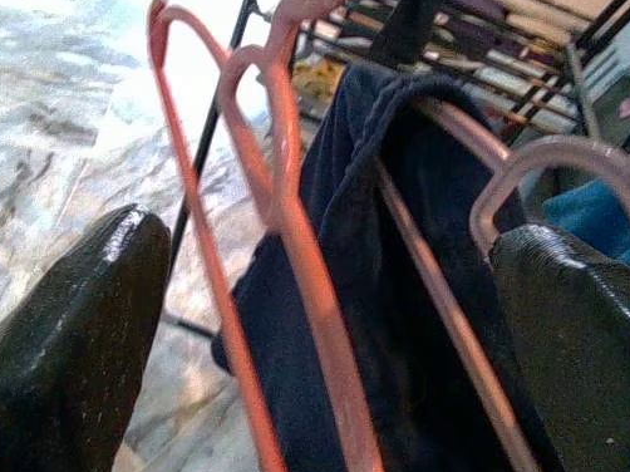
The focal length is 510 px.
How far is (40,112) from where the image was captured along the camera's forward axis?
1.156 meters

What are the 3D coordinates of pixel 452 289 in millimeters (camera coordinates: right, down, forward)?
(61, 24, 232)

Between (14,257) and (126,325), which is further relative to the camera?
(14,257)

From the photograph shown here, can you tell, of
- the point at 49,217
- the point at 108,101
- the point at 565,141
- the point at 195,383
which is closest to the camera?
the point at 565,141

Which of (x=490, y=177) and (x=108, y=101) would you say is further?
(x=108, y=101)

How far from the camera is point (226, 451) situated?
800mm

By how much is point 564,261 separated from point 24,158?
118.5 cm

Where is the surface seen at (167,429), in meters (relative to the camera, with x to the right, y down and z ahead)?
(-0.232, 0.304, 0.794)

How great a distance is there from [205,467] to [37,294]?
79.7 cm

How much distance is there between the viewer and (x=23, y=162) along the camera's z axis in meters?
1.047

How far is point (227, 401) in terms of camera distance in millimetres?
850

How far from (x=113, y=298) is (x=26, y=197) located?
3.531 ft

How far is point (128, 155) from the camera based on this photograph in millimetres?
1146

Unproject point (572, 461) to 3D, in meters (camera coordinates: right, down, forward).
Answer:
(0.039, 0.034, 0.079)

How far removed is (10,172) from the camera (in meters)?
1.020

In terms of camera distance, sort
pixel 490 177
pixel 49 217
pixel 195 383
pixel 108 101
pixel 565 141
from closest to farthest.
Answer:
pixel 565 141
pixel 490 177
pixel 195 383
pixel 49 217
pixel 108 101

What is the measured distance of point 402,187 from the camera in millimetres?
255

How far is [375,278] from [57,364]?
8.04 inches

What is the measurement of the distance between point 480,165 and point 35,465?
210 mm

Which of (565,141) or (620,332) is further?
(565,141)

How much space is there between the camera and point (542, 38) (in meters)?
0.962

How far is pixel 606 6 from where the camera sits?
846mm

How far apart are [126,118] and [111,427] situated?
126.5 centimetres
